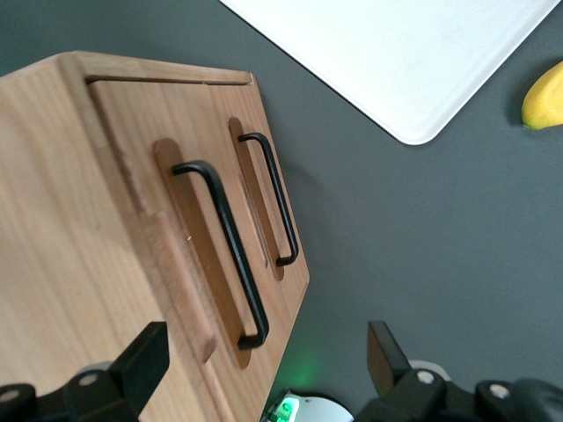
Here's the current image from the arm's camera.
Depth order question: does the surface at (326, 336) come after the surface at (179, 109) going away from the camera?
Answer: yep
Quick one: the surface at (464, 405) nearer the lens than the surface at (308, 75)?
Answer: yep
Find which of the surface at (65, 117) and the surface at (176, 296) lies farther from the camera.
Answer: the surface at (176, 296)
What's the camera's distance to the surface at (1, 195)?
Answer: about 232 mm
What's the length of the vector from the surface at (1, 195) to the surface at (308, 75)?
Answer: about 377 mm
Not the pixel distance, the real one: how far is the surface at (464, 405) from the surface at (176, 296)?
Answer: about 197 mm
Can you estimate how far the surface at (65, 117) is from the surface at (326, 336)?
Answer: about 546 mm
